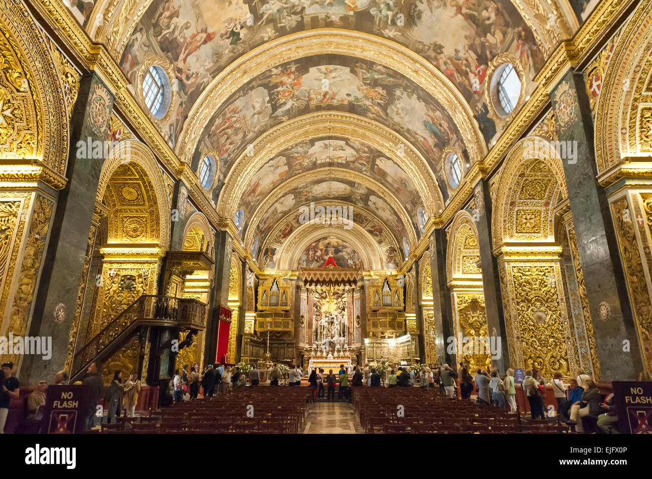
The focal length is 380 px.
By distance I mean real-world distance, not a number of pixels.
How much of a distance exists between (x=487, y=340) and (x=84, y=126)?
1372 centimetres

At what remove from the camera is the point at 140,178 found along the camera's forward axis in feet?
37.5

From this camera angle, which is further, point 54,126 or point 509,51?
point 509,51

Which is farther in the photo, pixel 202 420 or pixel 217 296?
pixel 217 296

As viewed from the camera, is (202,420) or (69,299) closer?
(202,420)

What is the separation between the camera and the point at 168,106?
12.4m

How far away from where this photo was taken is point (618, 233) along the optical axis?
700 cm

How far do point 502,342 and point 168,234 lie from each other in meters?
10.9

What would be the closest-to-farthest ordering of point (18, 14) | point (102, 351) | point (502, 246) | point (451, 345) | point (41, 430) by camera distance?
point (41, 430), point (18, 14), point (102, 351), point (502, 246), point (451, 345)

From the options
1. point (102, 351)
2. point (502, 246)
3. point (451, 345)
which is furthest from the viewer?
point (451, 345)

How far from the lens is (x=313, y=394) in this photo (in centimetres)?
1530

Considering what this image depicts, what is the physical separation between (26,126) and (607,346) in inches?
450

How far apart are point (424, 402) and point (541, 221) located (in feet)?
22.9

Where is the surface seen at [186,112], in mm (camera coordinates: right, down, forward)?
(-4848, -4422, 13359)

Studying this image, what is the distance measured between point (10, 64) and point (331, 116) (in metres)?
14.1

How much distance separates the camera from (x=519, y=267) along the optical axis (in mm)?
11711

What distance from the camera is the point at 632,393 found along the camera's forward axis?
17.2 feet

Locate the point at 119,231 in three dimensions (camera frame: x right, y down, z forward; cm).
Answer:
(-649, -25, 1210)

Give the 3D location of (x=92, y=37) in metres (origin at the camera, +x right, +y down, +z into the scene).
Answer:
(-5.09, -4.40, 8.38)

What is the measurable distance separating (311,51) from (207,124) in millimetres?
4894

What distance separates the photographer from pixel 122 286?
38.0 ft

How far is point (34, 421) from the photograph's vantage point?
6180 mm

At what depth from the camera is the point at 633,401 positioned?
5234mm
